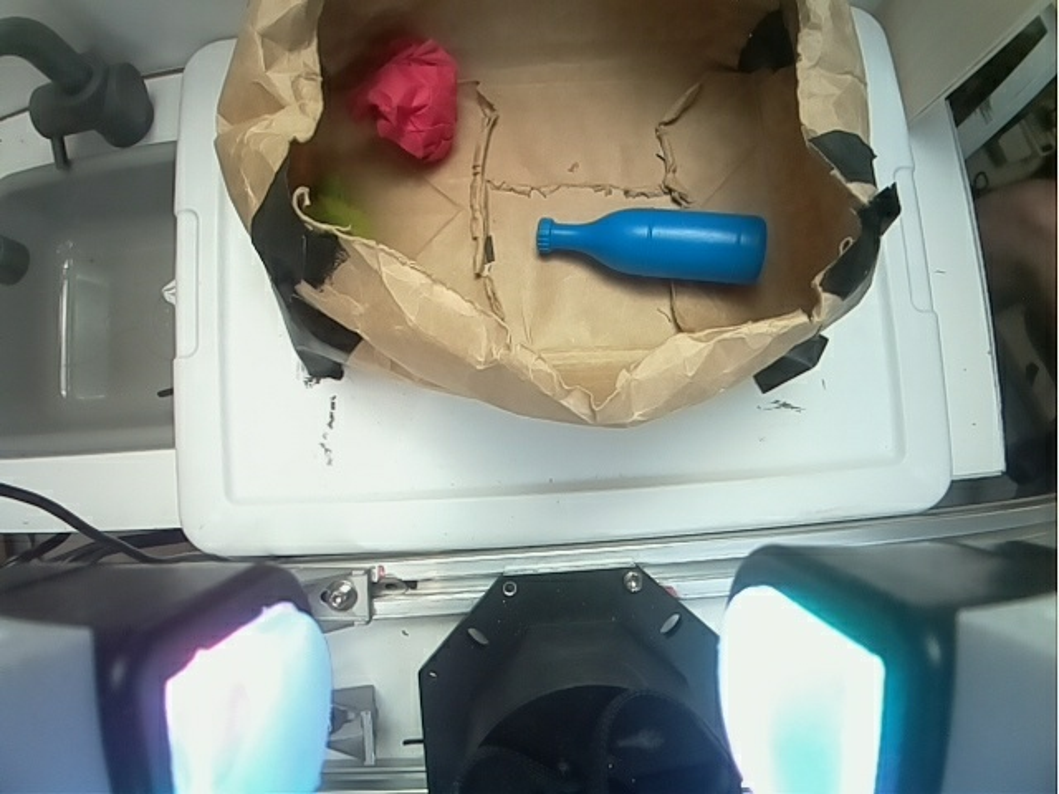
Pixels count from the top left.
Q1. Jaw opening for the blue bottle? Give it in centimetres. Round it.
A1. About 3 cm.

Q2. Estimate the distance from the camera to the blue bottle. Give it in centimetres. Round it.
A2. About 26 cm.

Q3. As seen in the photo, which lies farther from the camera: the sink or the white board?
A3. The sink.

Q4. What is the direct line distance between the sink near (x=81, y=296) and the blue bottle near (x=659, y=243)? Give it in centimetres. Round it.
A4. About 37 cm.

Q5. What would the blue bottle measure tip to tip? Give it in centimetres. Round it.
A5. About 11 cm.

